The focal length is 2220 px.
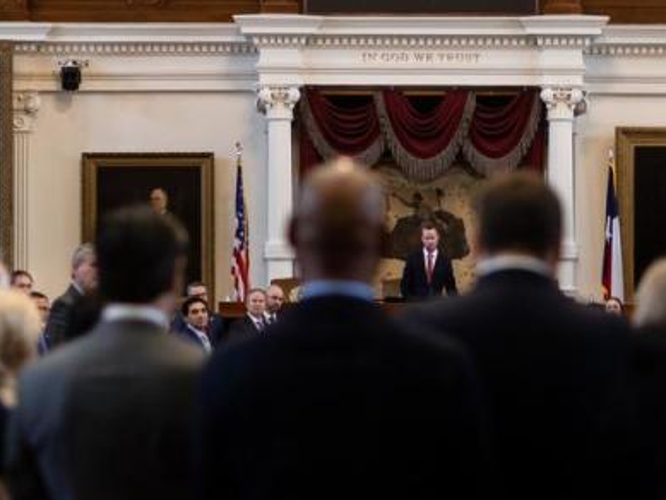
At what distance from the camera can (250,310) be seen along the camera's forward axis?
1533cm

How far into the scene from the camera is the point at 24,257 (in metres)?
20.6

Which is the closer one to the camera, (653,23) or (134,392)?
(134,392)

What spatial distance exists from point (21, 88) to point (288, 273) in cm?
304

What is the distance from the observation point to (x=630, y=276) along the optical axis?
20546 millimetres

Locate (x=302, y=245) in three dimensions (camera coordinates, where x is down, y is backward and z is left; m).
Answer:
(-0.01, -4.19, 0.06)

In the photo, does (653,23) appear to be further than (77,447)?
Yes

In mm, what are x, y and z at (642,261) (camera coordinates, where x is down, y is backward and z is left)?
(105, -20600, -2881)

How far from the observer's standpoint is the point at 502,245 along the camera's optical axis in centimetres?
457

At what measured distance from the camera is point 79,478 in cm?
460

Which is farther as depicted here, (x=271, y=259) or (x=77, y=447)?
(x=271, y=259)

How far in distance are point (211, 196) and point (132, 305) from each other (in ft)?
52.0

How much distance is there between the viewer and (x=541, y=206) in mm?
4544

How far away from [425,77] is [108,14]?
9.85 ft

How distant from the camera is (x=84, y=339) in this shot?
15.5 ft

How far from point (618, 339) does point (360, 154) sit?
16.1m

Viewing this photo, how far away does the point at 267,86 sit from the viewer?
19834mm

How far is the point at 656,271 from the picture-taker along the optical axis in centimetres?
539

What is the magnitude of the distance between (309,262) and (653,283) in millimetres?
1363

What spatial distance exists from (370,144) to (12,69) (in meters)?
3.33

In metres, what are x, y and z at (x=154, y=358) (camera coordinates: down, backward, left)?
(0.23, -4.64, 0.37)
